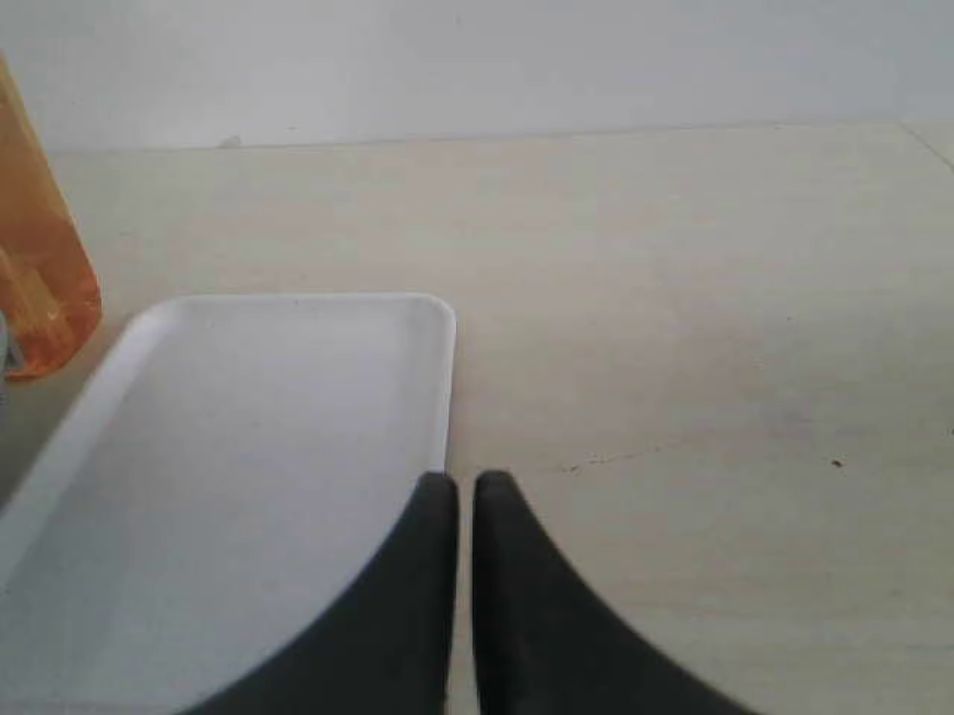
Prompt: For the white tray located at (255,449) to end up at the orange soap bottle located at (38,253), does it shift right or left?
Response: left

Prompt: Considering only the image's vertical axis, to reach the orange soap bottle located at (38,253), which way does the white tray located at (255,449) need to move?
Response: up

